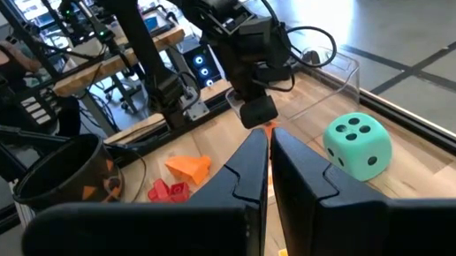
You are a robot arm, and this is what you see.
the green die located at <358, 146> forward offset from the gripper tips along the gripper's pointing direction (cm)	27.9
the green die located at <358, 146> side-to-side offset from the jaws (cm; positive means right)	+15.6
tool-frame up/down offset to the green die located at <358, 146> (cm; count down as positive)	+16.8
